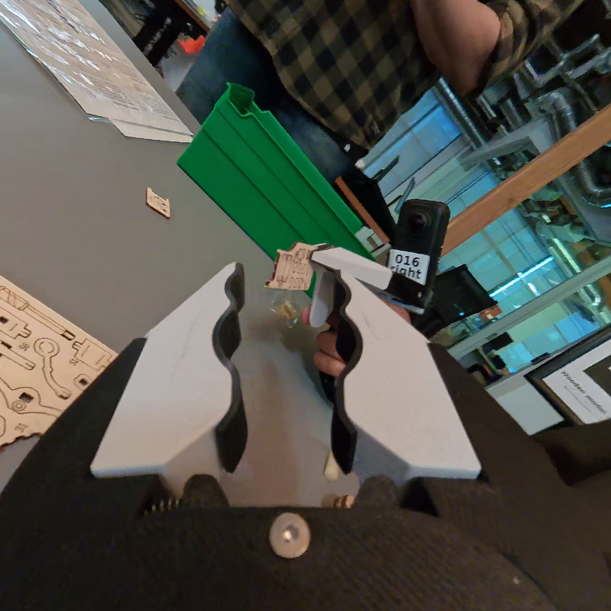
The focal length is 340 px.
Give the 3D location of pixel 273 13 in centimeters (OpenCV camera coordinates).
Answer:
(-5.7, -49.7, 57.7)

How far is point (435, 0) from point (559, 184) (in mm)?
4009

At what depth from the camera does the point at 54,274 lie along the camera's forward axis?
0.565 feet

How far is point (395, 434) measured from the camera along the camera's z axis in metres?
0.070

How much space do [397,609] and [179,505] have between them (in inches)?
1.64

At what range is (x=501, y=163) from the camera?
488.6 centimetres

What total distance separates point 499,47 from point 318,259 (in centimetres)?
58.6

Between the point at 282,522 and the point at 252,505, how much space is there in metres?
0.156

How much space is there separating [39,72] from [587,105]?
4277mm

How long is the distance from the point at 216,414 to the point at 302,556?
3.2 cm

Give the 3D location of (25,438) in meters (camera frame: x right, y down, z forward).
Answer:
(-0.102, 0.048, 0.121)

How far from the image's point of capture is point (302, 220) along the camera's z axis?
1.355 ft

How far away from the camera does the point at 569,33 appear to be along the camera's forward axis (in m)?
3.176

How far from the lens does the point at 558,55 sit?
10.545 feet

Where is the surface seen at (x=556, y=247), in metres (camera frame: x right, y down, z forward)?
(3.562, -0.818, 4.987)

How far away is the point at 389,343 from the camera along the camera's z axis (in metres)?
0.093

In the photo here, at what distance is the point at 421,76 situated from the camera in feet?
2.147

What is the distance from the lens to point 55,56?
309 mm
